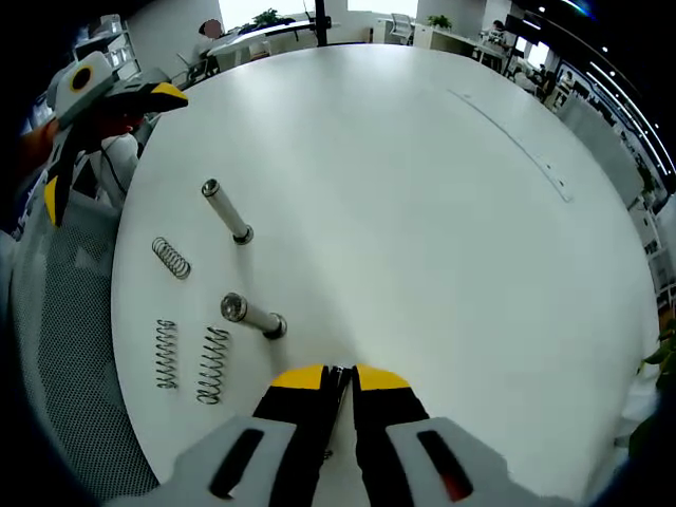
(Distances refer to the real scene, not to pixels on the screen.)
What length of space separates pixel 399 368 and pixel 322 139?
0.218 metres

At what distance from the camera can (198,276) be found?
149 millimetres

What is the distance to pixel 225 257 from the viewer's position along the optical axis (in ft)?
0.508

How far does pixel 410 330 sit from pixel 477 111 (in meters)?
0.375

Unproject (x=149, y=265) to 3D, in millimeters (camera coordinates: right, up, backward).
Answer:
(-181, -3, -153)

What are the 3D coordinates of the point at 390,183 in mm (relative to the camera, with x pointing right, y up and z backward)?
(42, 68, -181)

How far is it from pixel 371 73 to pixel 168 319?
0.482m

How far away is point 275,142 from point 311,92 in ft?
0.466

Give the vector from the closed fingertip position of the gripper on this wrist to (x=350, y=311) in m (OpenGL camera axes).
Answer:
(0.001, 0.031, -0.013)

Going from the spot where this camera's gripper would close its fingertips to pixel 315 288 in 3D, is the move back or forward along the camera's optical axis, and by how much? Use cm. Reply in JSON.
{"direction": "forward", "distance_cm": 1.9}

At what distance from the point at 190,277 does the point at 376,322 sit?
145 millimetres

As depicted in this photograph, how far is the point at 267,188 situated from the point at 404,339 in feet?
0.531

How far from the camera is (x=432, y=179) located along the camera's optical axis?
185 millimetres

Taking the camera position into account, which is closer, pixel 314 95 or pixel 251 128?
pixel 251 128

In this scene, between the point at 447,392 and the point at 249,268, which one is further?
the point at 249,268

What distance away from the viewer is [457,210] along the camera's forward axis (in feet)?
0.558

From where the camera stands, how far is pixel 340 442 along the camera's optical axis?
4.07 inches

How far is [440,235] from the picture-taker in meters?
0.160

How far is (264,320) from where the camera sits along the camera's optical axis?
10.4 cm

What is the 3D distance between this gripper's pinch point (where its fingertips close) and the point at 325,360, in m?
0.014

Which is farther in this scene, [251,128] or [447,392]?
[251,128]

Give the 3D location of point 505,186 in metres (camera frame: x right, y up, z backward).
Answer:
(0.179, 0.083, -0.185)

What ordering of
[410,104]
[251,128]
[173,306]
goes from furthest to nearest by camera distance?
[410,104] → [251,128] → [173,306]

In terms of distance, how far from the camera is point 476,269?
0.148 meters

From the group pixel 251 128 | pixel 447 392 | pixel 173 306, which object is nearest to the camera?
pixel 447 392

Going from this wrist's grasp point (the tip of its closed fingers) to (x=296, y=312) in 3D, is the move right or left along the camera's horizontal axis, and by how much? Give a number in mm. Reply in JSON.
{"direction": "left", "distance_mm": 33}

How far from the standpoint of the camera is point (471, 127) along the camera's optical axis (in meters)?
0.233
